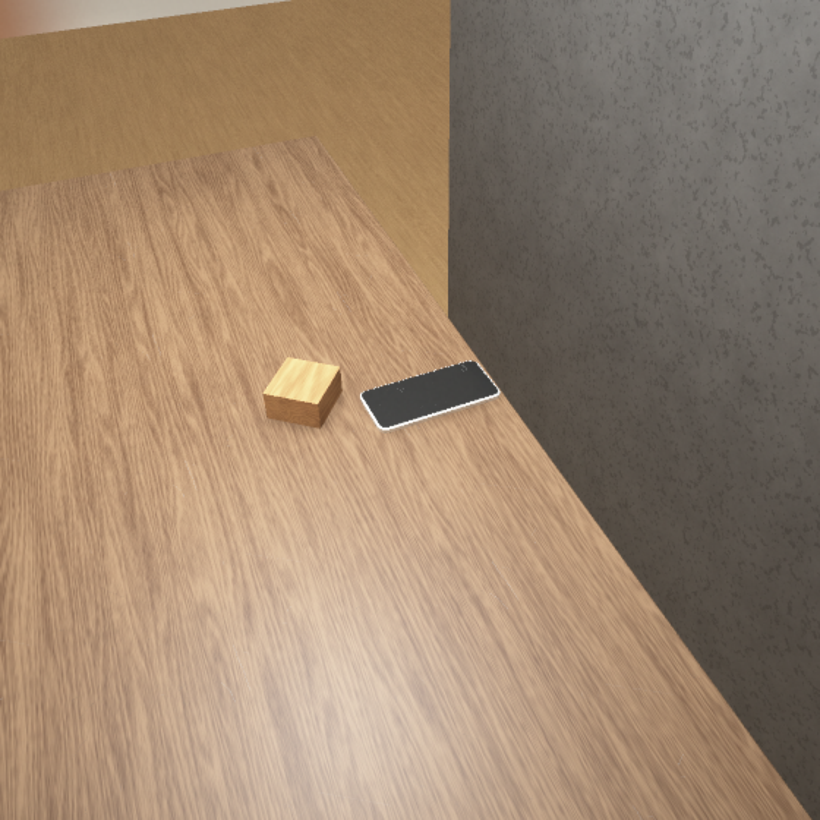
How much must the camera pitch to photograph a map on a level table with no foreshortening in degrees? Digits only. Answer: 49
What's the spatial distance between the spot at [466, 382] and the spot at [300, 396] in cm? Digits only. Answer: 20.5
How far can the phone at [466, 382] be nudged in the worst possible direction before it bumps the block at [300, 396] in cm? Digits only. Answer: 2.6
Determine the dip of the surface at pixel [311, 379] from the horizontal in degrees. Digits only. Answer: 0
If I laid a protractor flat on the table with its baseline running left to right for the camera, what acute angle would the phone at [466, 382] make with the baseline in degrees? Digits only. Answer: 24
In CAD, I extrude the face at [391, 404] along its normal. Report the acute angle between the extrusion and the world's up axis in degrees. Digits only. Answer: 0
